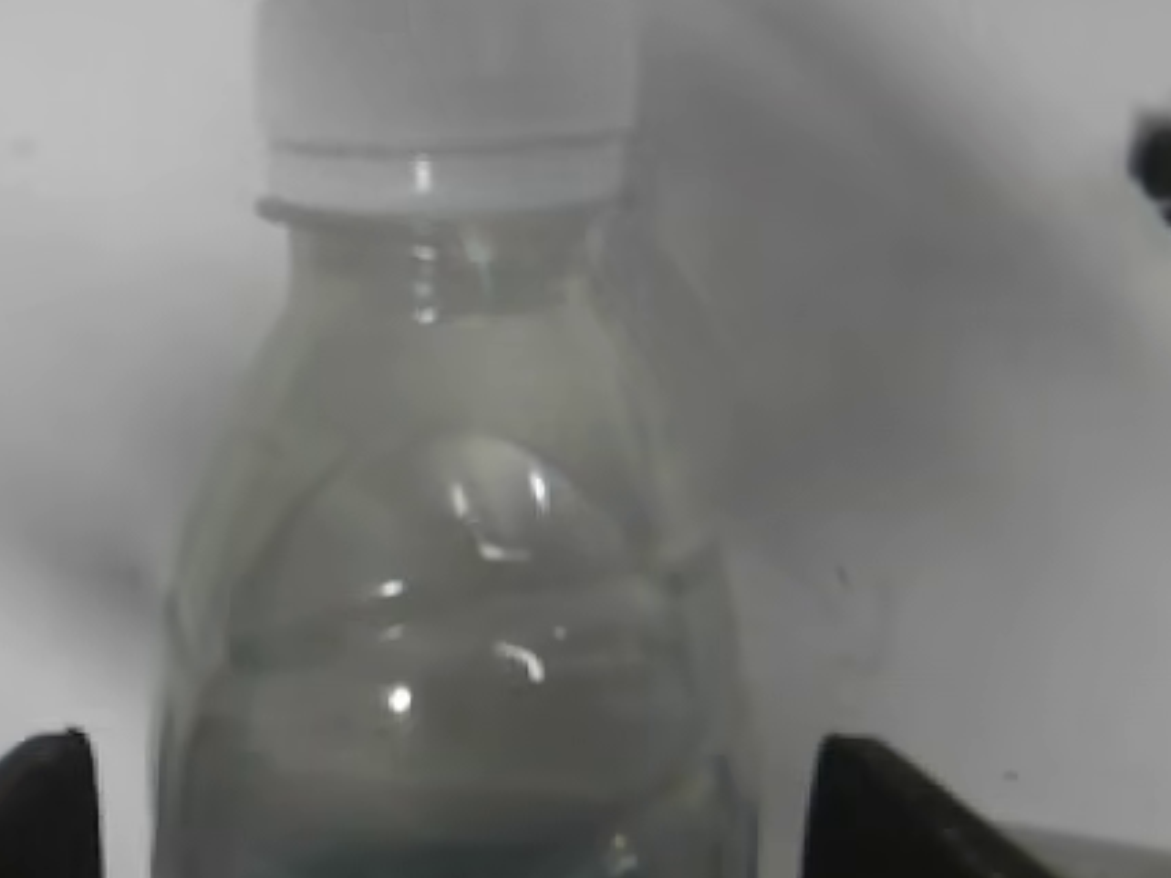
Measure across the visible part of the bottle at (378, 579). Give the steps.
Actual size ≈ 6.5 cm
Edge pixels: (173, 579), (723, 579)
Size in pixels = 723 - 173 = 550 px
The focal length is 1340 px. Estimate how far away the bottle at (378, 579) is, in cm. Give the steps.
Distance from the camera = focal length * actual size / size in pixels = 1340 * 6.5 / 550 = 15.8 cm
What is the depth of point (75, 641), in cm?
16.2
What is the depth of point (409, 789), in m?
0.15
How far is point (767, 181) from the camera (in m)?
0.14
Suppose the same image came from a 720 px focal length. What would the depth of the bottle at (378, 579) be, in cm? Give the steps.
Distance from the camera = focal length * actual size / size in pixels = 720 * 6.5 / 550 = 8.5 cm
